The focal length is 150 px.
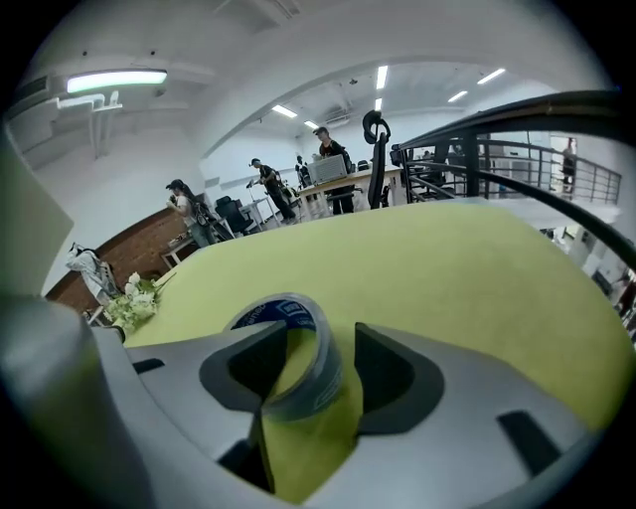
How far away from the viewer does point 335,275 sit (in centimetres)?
19.7

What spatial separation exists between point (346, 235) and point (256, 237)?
1.040ft

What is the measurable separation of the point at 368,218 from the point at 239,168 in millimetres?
4400

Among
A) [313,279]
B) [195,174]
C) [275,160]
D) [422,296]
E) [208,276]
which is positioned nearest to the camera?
[422,296]

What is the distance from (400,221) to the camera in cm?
27.5

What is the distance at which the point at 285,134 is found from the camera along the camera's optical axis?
191.24 inches

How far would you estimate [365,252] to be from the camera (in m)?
0.223

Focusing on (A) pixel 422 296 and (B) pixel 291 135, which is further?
(B) pixel 291 135

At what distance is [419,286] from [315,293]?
11.8 cm

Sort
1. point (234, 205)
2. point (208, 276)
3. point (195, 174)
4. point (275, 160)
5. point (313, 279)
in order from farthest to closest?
point (275, 160) > point (234, 205) > point (195, 174) > point (208, 276) > point (313, 279)

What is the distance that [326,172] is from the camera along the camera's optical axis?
61.83 inches

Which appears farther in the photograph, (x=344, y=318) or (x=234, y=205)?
(x=234, y=205)

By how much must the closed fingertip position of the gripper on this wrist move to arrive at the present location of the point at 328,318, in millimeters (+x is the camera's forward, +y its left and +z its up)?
(36, -17, -13)

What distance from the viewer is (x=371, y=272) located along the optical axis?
0.181 m

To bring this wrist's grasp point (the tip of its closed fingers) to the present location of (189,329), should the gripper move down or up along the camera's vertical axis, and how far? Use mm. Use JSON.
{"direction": "down", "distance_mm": 65}

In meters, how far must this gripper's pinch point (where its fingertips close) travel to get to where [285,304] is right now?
0.027

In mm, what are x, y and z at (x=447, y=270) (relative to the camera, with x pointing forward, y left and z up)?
(140, -147, -21)

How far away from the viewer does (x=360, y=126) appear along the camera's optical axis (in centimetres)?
423.0

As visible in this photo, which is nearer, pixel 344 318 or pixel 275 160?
pixel 344 318

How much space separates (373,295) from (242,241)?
1.567 ft

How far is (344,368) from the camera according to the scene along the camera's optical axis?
0.318 feet

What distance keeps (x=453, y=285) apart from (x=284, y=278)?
21.6 centimetres

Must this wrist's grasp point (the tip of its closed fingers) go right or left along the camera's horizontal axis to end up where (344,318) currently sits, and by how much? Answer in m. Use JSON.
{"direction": "right", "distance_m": 0.032}

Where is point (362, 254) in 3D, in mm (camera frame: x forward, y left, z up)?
(220, -65, -2)

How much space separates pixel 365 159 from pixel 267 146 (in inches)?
135.32

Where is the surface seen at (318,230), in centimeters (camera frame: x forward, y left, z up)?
(35.6, 0.1, 5.4)

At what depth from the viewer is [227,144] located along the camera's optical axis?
9.760ft
